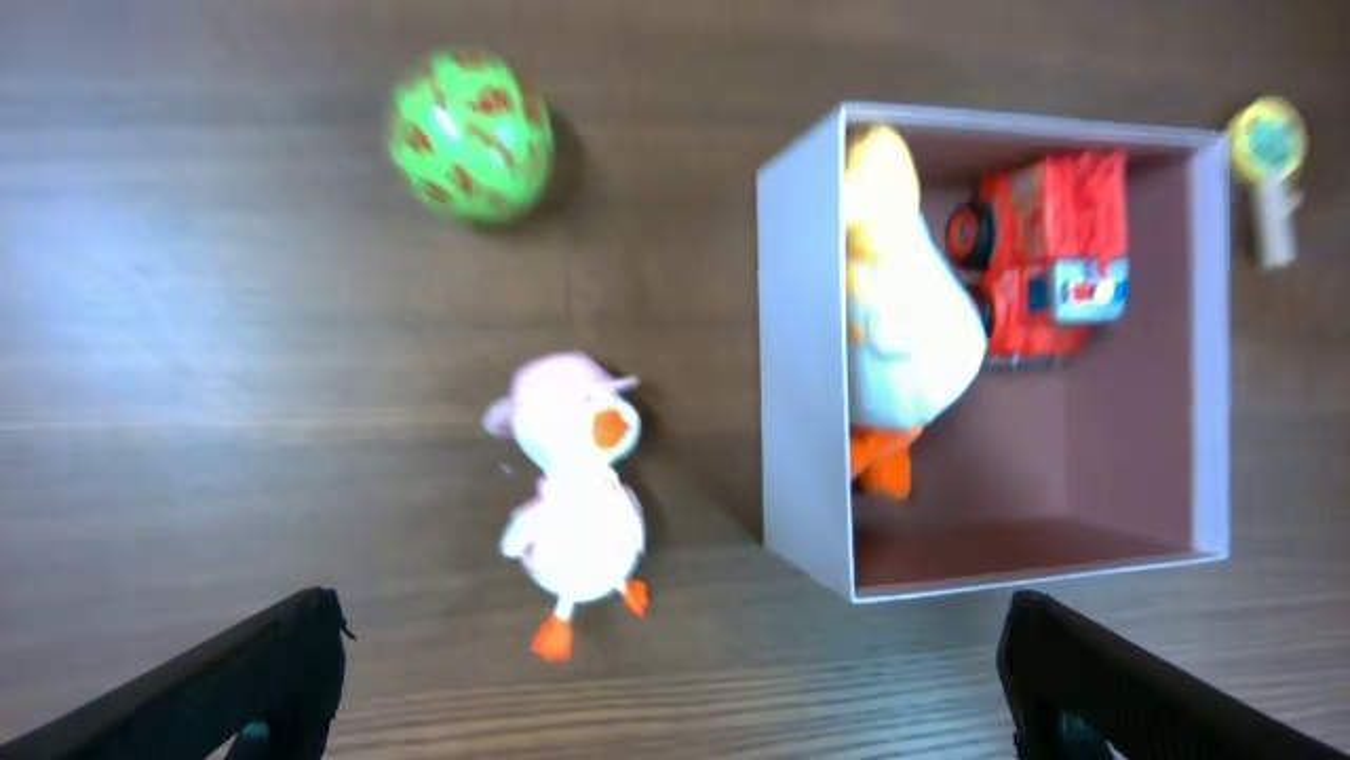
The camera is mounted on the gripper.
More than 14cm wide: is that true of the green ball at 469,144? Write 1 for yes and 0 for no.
0
